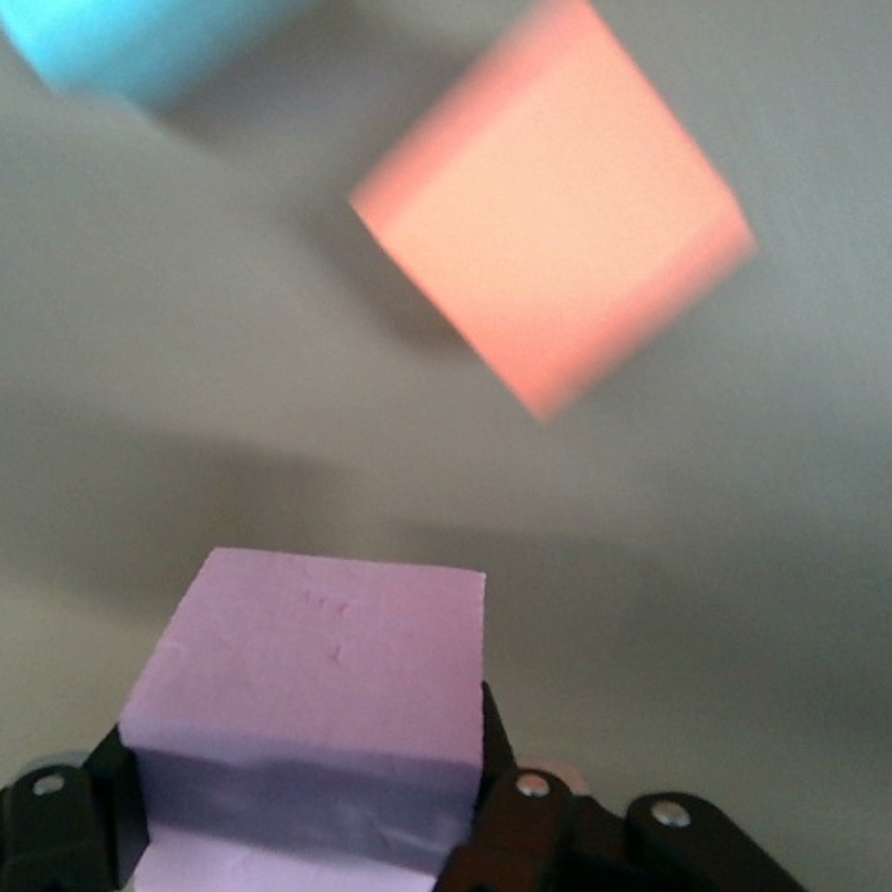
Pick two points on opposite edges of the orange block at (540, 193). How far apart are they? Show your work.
True size ≈ 9.2 cm
Endpoints: (455, 88), (653, 332)
Size in pixels = sqrt((653 - 455)^2 + (332 - 88)^2) = 314 px
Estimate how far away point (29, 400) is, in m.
0.238
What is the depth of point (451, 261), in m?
0.157
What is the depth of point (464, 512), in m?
0.244
